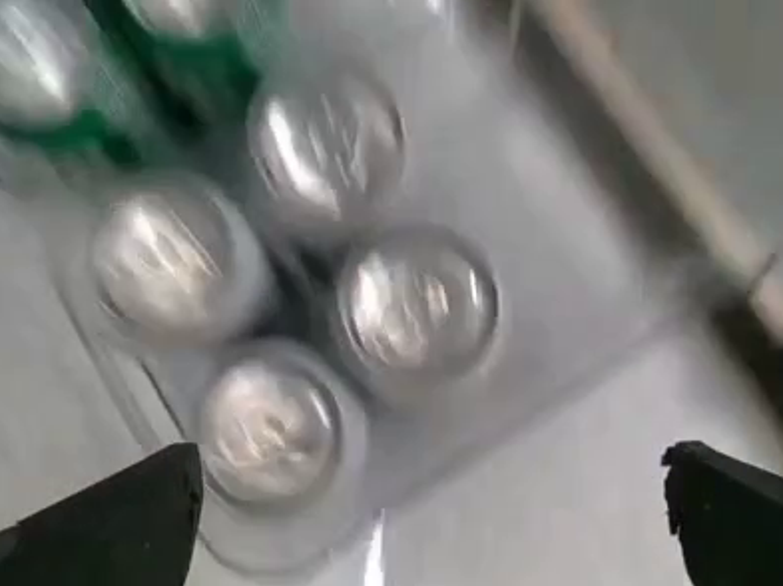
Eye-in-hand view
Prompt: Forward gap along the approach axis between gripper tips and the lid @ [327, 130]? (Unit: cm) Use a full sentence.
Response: Measured along the approach axis, the fingertips are short of the lid @ [327, 130] by 13.7 centimeters.

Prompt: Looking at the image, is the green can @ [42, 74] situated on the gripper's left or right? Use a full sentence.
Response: Relative to the gripper, the green can @ [42, 74] is on the left.

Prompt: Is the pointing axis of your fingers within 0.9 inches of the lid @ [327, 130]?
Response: No

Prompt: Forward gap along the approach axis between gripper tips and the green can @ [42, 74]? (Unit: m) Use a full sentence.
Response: The along-axis distance from the fingertips to the green can @ [42, 74] works out to 0.164 meters.

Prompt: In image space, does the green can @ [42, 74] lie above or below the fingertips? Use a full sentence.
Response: The green can @ [42, 74] appears above the fingertips in the camera image.

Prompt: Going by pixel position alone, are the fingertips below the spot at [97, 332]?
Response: Yes.

